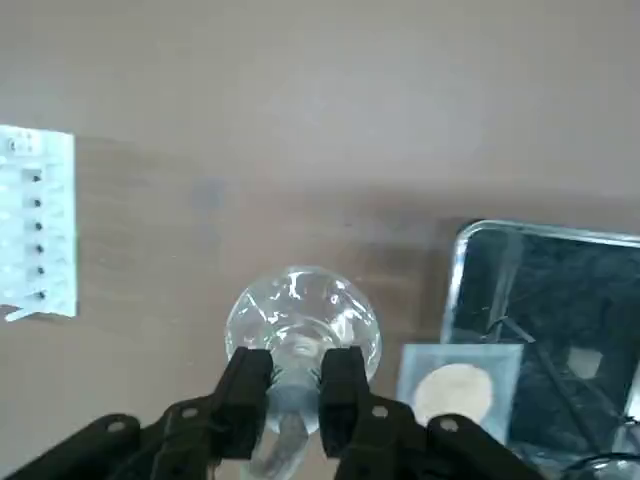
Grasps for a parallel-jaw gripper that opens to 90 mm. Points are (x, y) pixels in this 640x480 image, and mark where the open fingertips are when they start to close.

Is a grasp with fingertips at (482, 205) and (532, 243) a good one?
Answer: No

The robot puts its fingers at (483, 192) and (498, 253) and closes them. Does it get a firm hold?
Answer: Yes

